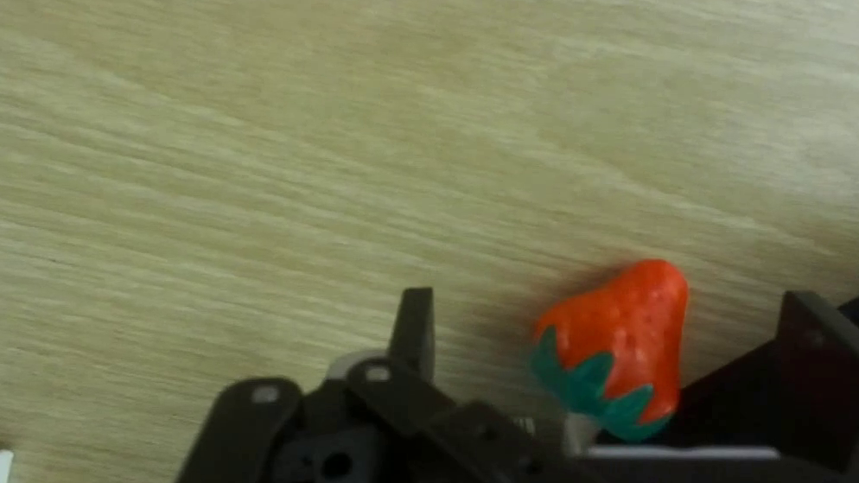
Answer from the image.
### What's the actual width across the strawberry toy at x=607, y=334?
Best guess: 39 mm.

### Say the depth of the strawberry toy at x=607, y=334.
Maybe 164 mm.

